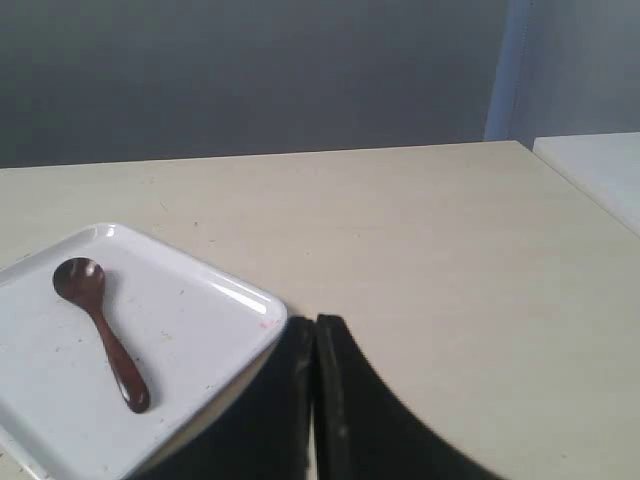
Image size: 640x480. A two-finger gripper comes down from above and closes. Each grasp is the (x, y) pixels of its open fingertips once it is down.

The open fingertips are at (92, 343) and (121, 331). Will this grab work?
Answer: Yes

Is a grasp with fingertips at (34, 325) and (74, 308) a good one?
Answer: No

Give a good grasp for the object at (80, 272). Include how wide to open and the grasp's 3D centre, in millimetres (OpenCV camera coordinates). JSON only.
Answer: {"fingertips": [[83, 339], [123, 322]], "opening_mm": 31, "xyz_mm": [-168, 87, 388]}

